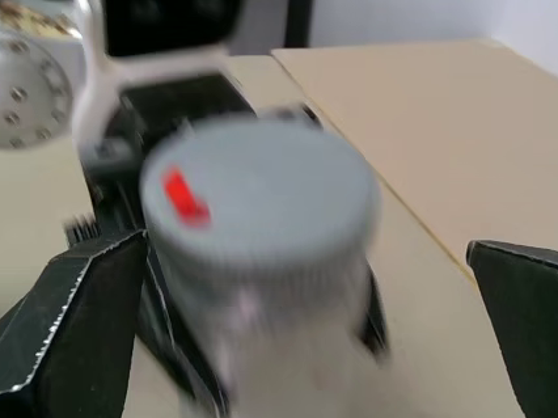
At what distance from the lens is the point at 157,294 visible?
0.372 feet

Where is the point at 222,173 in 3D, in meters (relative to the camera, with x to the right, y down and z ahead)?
(-0.012, -0.007, 0.108)

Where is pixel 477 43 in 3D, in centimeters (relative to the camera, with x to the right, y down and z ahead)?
(31.5, -26.3, 82.1)

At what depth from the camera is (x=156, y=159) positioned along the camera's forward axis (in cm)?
11.2

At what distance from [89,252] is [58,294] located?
0.040 feet

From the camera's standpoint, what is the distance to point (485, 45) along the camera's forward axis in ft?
2.688

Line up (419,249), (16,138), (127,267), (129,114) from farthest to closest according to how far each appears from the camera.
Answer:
1. (419,249)
2. (16,138)
3. (129,114)
4. (127,267)

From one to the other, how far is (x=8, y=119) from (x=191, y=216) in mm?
153

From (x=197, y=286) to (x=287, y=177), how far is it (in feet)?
0.095

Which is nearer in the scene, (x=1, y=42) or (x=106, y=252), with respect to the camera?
(x=106, y=252)

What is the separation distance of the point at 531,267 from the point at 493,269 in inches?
0.47

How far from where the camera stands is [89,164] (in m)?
0.147

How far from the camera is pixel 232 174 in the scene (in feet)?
0.353

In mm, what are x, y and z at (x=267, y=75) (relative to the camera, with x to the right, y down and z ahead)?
(-14, -168, 651)

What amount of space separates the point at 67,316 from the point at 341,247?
48 mm

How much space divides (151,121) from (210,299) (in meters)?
0.068

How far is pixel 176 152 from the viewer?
0.114m

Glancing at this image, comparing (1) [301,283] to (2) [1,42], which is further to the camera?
(2) [1,42]

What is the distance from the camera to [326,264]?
94mm

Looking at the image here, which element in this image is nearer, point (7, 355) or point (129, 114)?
point (7, 355)

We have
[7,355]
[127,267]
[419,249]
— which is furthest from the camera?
[419,249]

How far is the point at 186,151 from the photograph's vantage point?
11.5 centimetres

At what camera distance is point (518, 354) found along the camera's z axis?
3.46 inches
